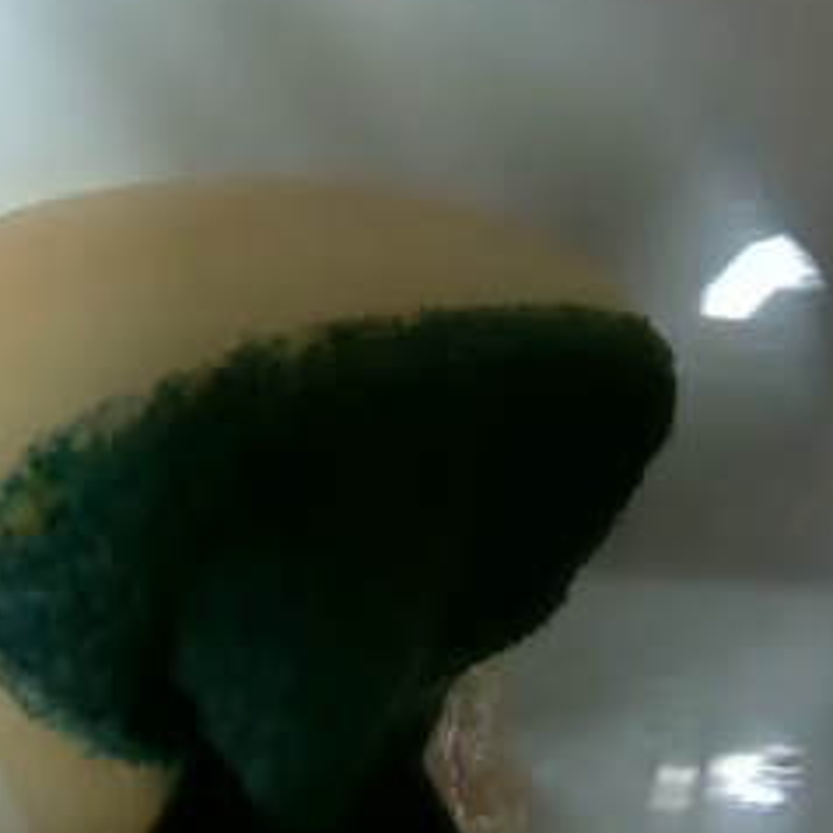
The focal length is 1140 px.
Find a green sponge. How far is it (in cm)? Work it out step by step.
Position in the image: (232, 575)
Edge pixels: (202, 369), (471, 664)
Size in pixels = √((471 − 202)² + (664 − 369)²) = 399 px
Actual size ≈ 3.1 cm
Distance = focal length × actual size ÷ size in pixels = 1140 × 3.1 ÷ 399 = 8.9 cm
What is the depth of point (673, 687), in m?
0.113
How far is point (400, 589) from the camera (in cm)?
8.4
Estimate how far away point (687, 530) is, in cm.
10.9
